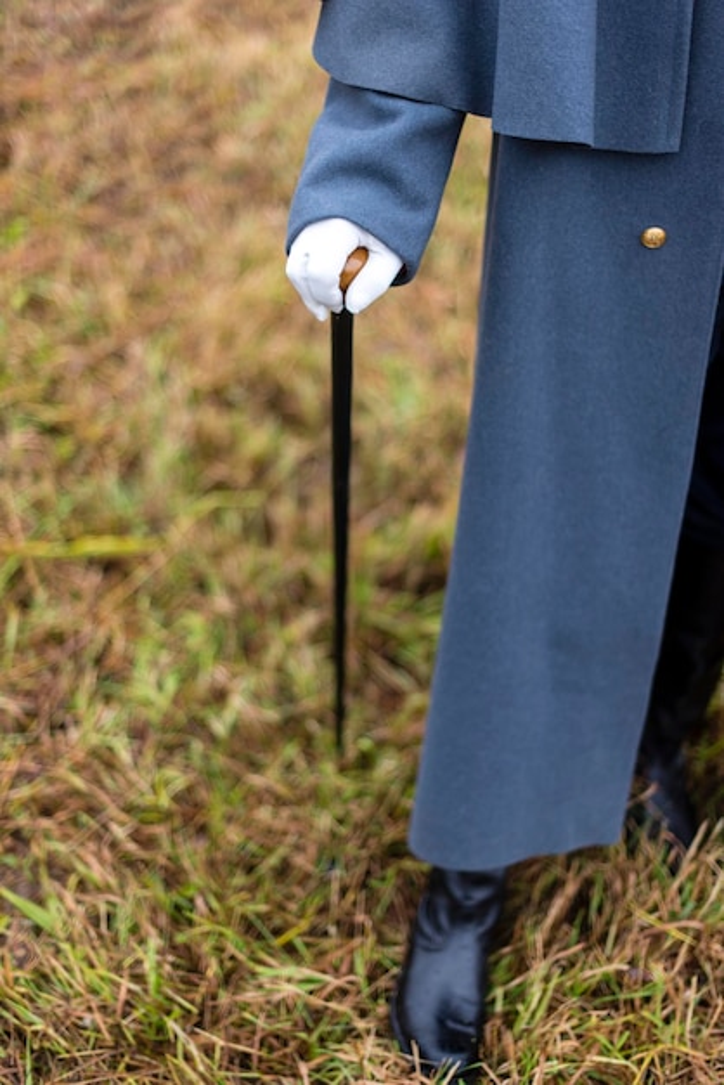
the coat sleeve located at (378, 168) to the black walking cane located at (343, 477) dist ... 0.7 m
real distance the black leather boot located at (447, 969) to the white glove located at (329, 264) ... 1.2 m
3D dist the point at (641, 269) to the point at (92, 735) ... 1.4 m
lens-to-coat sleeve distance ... 2.2 m
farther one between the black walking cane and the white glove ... The black walking cane
